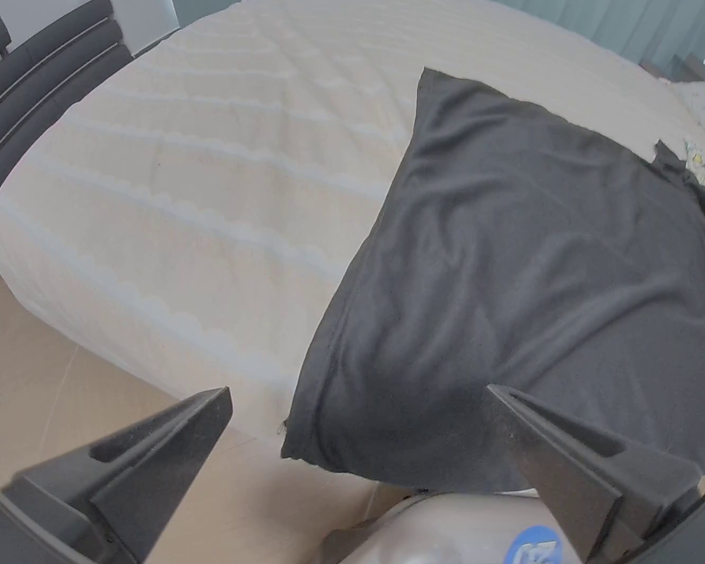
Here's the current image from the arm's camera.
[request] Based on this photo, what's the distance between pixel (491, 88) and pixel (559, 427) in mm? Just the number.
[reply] 388
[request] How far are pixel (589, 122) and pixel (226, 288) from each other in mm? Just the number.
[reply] 532
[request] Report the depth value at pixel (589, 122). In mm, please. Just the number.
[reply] 301
